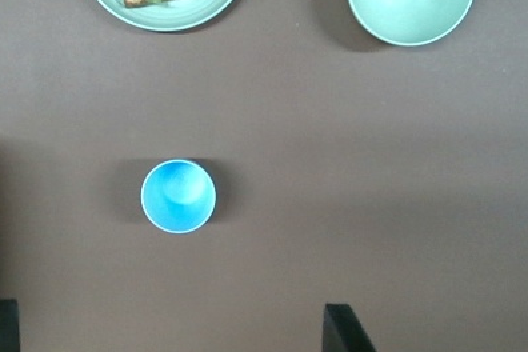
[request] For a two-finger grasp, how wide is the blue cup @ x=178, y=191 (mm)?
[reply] approx. 83 mm
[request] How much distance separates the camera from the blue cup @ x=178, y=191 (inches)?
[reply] approx. 24.2 in
